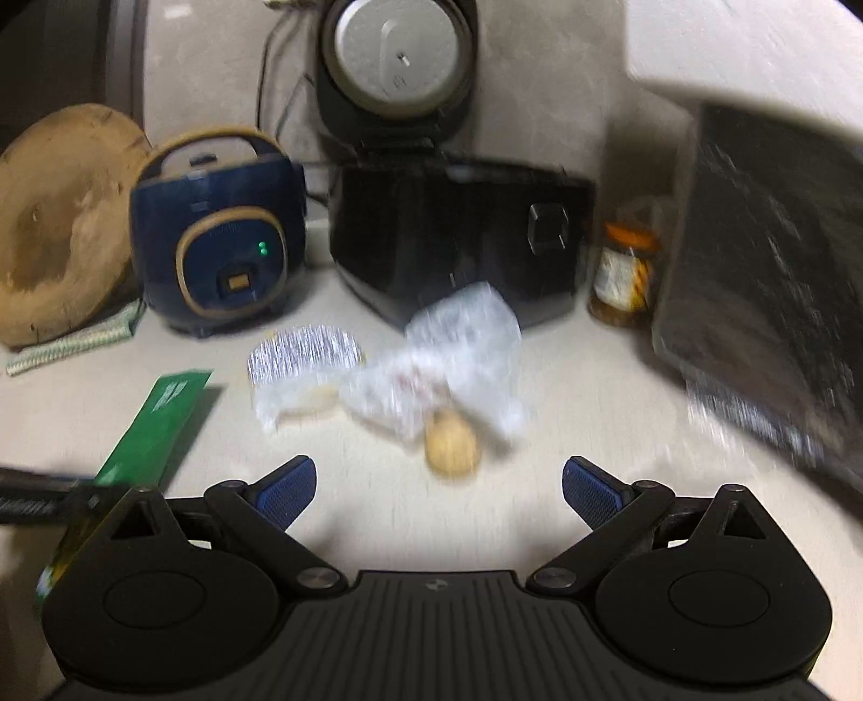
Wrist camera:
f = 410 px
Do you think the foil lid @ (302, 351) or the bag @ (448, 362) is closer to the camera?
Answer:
The bag.
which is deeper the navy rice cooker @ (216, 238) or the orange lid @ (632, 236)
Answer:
The orange lid.
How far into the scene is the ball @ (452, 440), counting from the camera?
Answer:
24.9cm.
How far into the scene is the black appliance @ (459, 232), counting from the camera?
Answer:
33.5cm.
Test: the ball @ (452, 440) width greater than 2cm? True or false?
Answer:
True.
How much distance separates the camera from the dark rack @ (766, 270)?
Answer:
22.9cm.
